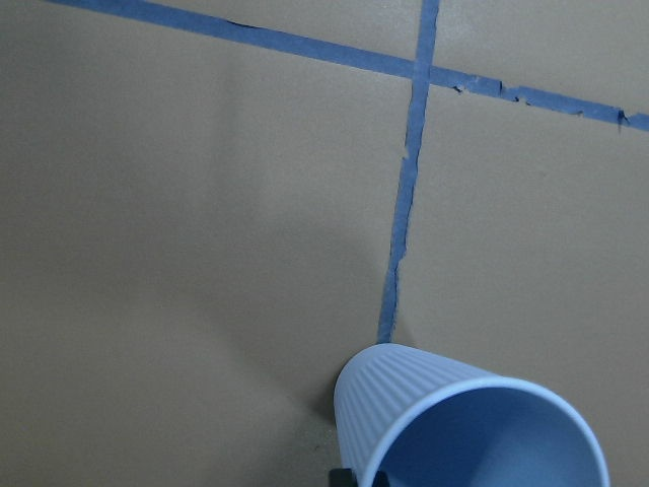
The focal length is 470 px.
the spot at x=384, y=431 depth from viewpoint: 161 mm
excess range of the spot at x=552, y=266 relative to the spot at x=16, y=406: 52 mm
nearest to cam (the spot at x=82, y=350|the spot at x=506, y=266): the spot at x=82, y=350
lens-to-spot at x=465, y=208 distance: 258 mm
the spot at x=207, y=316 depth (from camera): 232 mm
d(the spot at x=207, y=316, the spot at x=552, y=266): 192 mm
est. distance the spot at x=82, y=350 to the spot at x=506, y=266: 222 mm
